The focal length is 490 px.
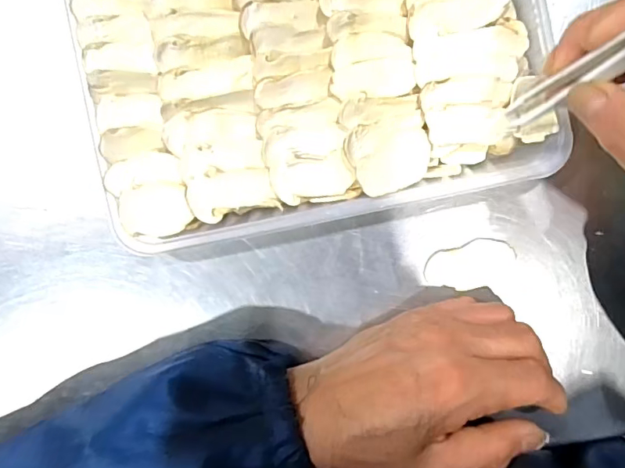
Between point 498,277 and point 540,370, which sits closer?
point 540,370

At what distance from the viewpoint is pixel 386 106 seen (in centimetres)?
23.8

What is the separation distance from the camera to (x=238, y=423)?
22.5 cm

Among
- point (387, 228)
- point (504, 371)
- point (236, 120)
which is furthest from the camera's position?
point (387, 228)

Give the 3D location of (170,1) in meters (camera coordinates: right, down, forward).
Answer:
(-0.066, -0.110, 0.235)

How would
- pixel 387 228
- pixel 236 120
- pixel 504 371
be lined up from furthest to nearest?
pixel 387 228, pixel 236 120, pixel 504 371

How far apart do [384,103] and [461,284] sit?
0.109m

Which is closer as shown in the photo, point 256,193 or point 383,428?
point 383,428

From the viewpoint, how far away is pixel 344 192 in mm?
250

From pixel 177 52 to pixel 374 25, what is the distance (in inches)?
3.75

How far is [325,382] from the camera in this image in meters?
0.241

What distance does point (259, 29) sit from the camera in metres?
0.231

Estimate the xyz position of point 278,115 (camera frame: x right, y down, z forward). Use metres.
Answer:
(-0.016, -0.058, 0.240)

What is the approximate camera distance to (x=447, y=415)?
0.687ft

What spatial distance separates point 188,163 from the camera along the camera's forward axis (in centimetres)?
24.6

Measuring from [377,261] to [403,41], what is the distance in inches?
4.64

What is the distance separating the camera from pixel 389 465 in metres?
0.219

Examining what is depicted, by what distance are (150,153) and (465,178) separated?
158 mm

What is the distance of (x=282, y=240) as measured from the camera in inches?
10.92

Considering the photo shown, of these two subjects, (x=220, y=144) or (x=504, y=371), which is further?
(x=220, y=144)

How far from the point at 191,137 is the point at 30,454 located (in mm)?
152

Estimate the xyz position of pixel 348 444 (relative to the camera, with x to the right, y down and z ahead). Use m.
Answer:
(0.017, 0.092, 0.222)

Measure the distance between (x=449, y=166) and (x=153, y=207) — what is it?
0.151 m
